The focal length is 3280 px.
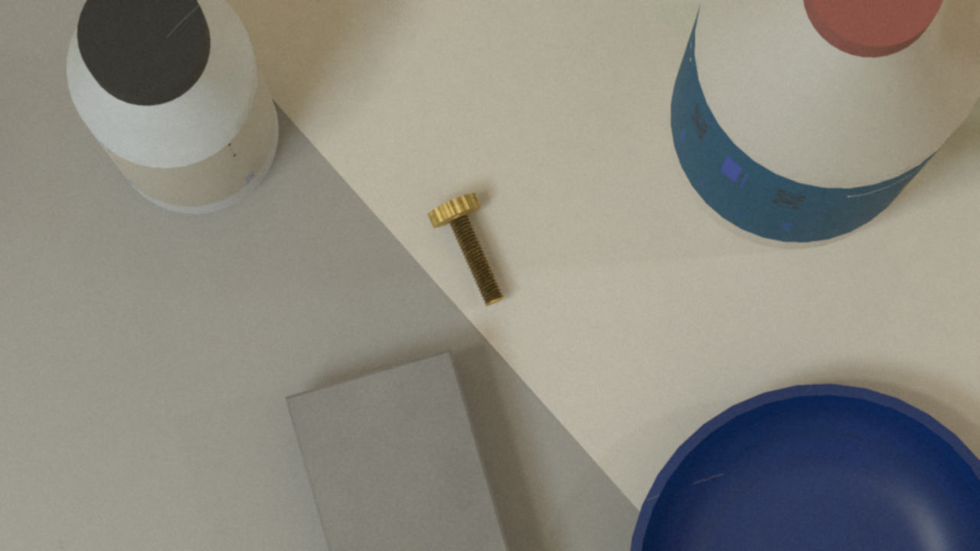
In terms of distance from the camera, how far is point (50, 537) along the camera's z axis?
891 millimetres

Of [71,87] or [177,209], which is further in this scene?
[177,209]

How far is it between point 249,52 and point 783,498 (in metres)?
0.199

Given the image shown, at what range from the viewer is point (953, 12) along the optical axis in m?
0.745

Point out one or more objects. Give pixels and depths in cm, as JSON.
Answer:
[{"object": "bottle", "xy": [174, 99], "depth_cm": 77.2}]

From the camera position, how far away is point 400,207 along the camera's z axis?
0.901 m

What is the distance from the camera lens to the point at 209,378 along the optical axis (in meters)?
0.896

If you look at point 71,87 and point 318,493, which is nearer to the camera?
point 71,87

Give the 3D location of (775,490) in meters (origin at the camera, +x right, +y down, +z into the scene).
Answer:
(0.077, 0.058, 0.888)

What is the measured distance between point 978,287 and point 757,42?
177 millimetres

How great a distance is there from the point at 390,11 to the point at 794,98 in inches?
7.48

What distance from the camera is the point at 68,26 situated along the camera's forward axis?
2.976 feet

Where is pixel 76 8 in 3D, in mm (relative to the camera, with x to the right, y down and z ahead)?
(-115, -74, 908)

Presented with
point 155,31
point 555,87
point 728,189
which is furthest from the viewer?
point 555,87

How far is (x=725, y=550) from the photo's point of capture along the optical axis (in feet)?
2.906

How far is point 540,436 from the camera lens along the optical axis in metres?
0.894

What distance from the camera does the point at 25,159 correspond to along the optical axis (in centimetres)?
90.3

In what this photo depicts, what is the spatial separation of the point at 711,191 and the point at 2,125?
198 millimetres
